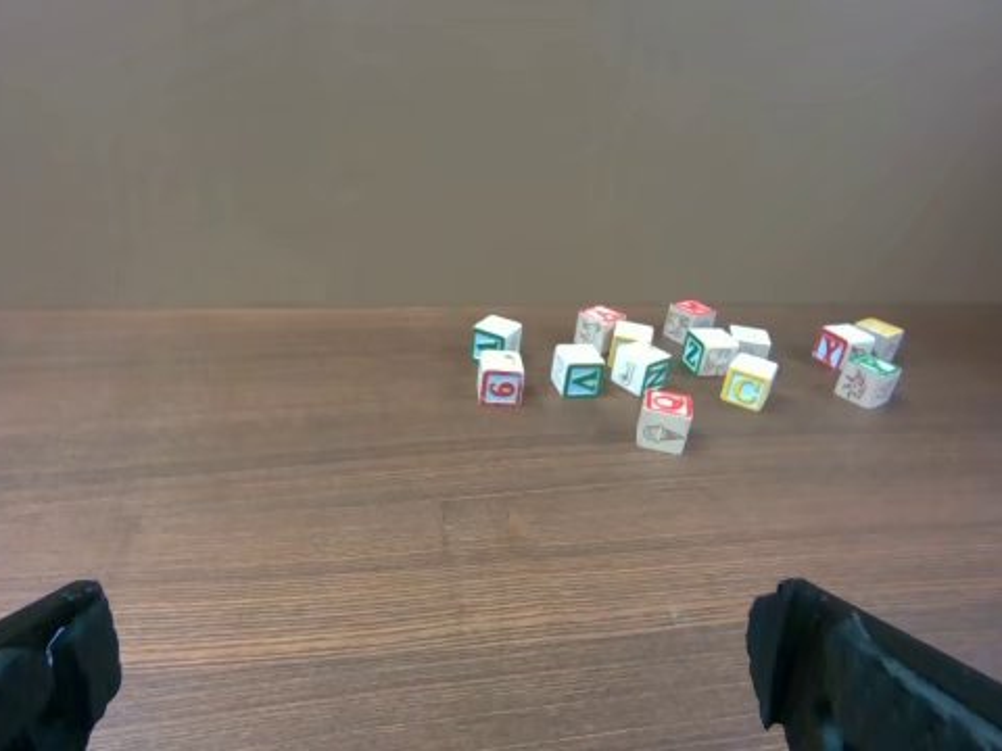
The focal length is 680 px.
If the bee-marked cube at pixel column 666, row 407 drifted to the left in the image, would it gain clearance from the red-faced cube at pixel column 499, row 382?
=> no
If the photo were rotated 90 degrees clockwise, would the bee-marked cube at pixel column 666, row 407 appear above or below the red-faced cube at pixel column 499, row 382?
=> below
